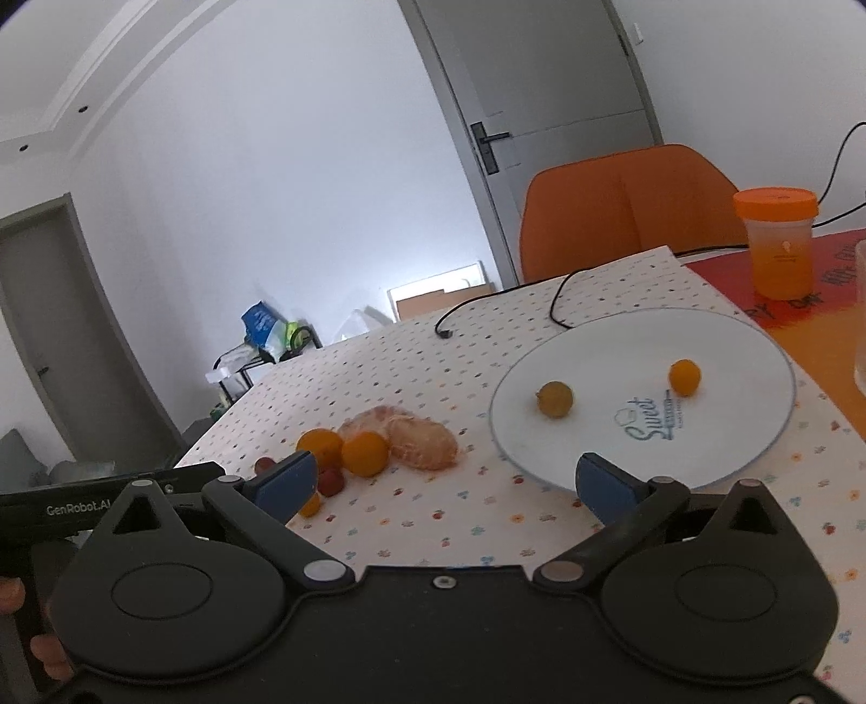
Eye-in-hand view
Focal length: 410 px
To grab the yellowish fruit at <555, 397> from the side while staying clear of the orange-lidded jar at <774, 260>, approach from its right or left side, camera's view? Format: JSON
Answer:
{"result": "left"}
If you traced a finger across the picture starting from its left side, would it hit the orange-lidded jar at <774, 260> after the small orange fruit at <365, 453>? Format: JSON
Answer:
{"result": "yes"}
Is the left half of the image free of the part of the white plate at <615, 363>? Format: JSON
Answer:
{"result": "yes"}
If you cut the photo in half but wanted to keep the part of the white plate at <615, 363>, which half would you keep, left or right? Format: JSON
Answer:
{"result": "right"}
